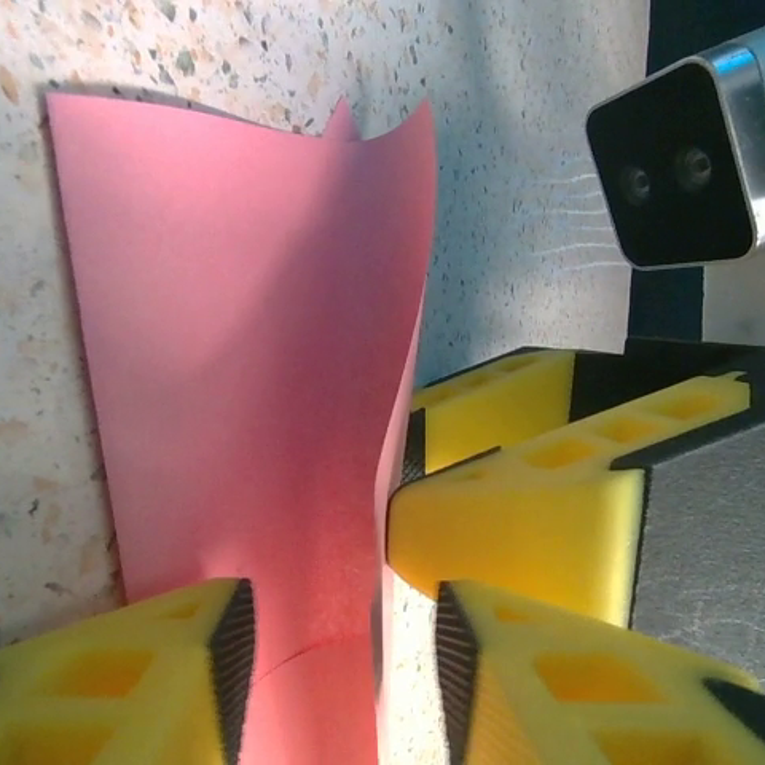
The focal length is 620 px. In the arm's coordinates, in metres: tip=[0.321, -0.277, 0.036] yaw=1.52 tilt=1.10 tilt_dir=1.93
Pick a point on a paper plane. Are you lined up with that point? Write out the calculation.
Paper plane: at (257, 351)
Where the gripper would land if lowered straight down: (220, 575)
Gap right in the picture ≈ 0.010 m
Gap up in the picture ≈ 0.038 m
Picture right, in the arm's axes = (cos(yaw), sin(yaw)) = (cos(1.52), sin(1.52)) = (0.051, 0.999)
Picture up, in the arm's axes = (-sin(yaw), cos(yaw)) = (-0.999, 0.051)
Move = gap right × picture right + gap up × picture up = 0.010 × (0.051, 0.999) + 0.038 × (-0.999, 0.051) = (-0.037, 0.012) m
Target = tip + move = (0.321, -0.277) + (-0.037, 0.012) = (0.284, -0.265) m
Distance to move = √((-0.037)² + 0.012²) = 0.039 m
Lined up (within 0.02 m)? 0.039 ≥ 0.02, so no
